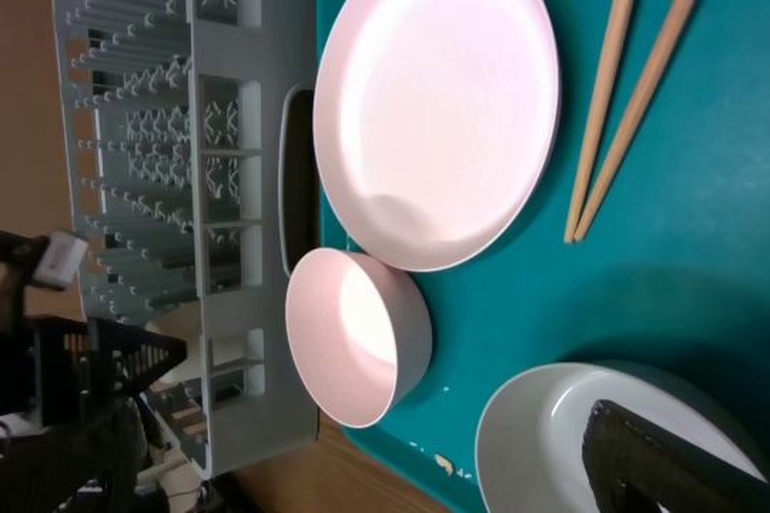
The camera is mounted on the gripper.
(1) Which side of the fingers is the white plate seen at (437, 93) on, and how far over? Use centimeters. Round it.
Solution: 4 cm right
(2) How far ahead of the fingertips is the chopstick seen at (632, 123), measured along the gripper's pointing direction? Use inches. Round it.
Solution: 5 in
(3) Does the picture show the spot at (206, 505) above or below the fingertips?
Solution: below
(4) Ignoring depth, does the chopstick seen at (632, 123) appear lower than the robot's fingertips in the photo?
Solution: no
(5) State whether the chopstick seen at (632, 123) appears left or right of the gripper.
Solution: right
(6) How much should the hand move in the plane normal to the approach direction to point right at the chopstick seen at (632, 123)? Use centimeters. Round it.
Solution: 11 cm right; 4 cm up
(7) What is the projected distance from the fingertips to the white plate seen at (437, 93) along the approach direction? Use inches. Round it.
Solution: 9 in
